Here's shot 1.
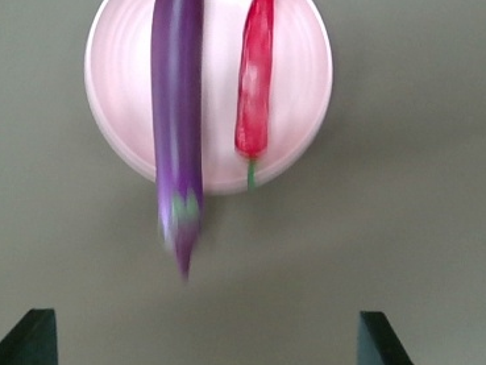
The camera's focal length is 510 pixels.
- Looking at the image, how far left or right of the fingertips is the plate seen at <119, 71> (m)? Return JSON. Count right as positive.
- {"right_m": -0.090}
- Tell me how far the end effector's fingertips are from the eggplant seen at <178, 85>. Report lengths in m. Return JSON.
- {"answer_m": 0.244}
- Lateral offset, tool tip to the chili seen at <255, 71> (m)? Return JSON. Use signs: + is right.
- {"right_m": 0.021}
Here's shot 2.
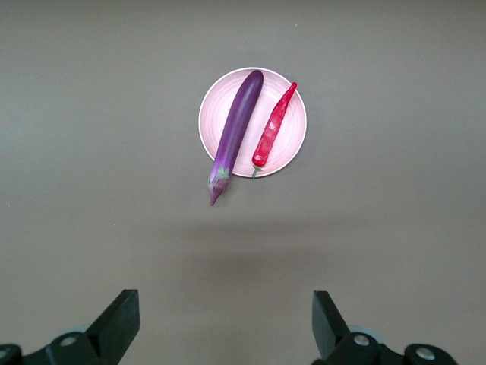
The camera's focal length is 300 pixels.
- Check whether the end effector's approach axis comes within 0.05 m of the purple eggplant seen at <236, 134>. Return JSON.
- {"answer": false}
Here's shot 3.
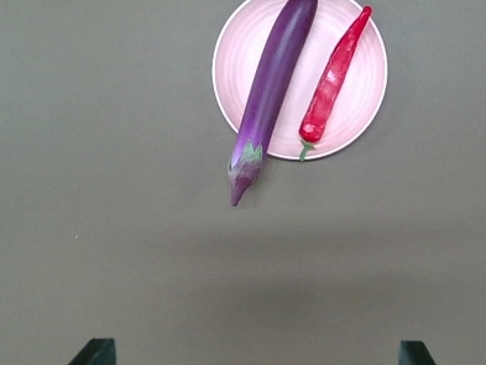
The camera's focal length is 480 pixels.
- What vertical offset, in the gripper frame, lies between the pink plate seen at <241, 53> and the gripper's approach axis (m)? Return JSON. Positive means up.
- {"up_m": 0.161}
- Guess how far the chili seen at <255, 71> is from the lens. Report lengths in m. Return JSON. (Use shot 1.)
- {"answer_m": 0.392}
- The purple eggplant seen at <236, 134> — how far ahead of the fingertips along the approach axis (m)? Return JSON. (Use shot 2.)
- {"answer_m": 0.361}
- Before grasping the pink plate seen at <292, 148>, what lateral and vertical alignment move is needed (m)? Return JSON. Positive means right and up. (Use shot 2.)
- {"right_m": 0.096, "up_m": 0.097}
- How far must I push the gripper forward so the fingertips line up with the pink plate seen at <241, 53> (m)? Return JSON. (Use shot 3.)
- {"answer_m": 0.401}
